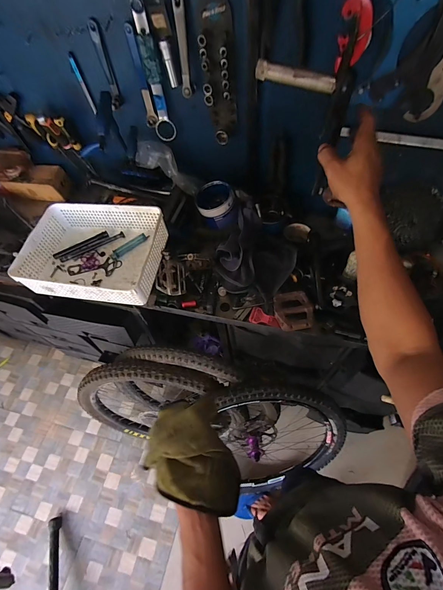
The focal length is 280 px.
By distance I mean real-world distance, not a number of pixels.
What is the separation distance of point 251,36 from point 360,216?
44.9 cm

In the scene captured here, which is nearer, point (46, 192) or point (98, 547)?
point (46, 192)

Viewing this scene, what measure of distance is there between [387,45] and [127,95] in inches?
22.83

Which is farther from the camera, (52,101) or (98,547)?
(98,547)

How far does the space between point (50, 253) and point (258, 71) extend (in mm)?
651

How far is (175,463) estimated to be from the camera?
0.421 m

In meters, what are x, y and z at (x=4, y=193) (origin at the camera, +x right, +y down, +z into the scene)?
(-0.779, -0.356, 1.076)

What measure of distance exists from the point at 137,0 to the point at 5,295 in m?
0.921

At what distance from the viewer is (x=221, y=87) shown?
0.686 metres

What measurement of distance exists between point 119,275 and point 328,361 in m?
0.636

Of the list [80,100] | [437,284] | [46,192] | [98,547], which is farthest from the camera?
[98,547]

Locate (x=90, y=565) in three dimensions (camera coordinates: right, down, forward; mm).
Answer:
(-545, 1133, 1091)

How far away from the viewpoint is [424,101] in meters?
0.614

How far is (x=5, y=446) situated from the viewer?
139.5 centimetres

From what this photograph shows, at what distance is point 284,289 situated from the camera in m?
0.784

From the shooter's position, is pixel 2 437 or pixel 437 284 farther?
pixel 2 437

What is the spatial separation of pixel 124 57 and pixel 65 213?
0.391 metres

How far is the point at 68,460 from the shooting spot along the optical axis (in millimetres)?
1331

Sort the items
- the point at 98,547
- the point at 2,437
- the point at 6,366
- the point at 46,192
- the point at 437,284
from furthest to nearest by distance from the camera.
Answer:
1. the point at 6,366
2. the point at 2,437
3. the point at 98,547
4. the point at 46,192
5. the point at 437,284

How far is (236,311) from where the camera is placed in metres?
0.746

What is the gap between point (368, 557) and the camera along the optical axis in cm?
20.6

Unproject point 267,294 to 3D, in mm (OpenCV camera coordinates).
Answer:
(121, 4, 744)

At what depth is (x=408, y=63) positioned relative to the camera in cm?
57.3
